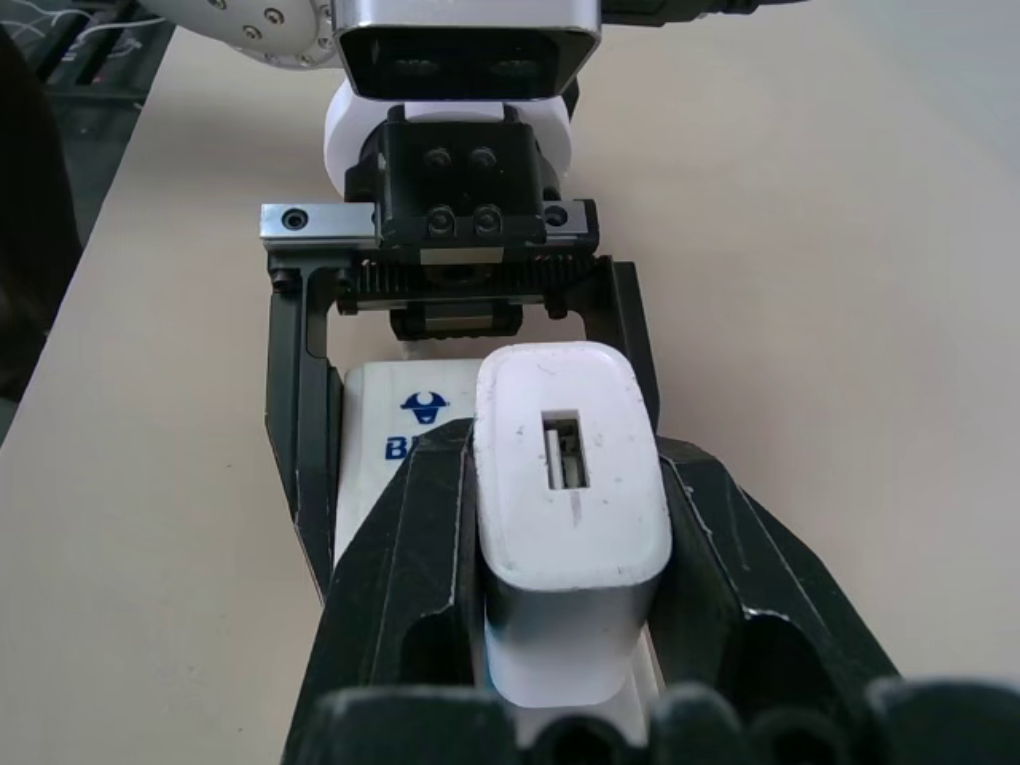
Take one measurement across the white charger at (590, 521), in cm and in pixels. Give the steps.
True span ≈ 2.2 cm
Edges: (480, 529), (668, 517)
Apparent span = √((668 − 480)² + (529 − 517)²) = 188 px
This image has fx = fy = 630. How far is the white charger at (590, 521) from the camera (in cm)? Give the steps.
Depth = focal length × true span / apparent span = 630 × 2.2 / 188 = 7.4 cm
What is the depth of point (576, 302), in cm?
16.2
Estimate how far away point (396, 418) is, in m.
0.138
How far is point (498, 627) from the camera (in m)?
0.080
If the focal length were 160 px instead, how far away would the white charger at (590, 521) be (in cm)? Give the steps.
Depth = focal length × true span / apparent span = 160 × 2.2 / 188 = 1.9 cm
